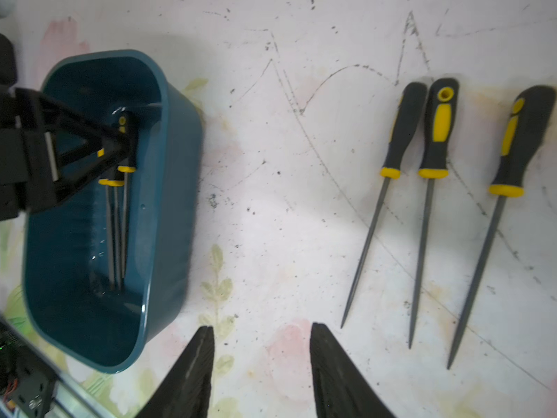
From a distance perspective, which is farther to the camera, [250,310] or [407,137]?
[250,310]

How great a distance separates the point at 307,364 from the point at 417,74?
0.756 feet

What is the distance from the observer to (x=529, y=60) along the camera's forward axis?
0.536ft

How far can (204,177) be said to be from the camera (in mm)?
230

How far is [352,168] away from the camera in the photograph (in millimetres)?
192

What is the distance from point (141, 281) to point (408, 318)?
0.258 meters

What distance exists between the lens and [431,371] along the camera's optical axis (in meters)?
0.179

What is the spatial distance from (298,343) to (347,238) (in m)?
0.095

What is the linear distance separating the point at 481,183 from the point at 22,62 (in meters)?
0.575

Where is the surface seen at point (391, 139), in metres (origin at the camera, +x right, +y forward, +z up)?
(0.079, 0.172, 0.046)

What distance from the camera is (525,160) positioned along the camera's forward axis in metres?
0.152

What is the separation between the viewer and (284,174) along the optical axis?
0.207 meters

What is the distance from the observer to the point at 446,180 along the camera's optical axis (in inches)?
6.95

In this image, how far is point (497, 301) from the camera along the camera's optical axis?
16.9 cm

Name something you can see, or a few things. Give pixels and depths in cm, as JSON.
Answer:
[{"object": "bare floral mat", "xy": [290, 180], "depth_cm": 20.6}]

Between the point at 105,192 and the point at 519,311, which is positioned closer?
the point at 519,311

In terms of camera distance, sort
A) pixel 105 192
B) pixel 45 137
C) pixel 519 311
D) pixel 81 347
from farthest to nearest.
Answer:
pixel 105 192, pixel 81 347, pixel 519 311, pixel 45 137

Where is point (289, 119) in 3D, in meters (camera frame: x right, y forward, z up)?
(0.009, 0.206, 0.073)
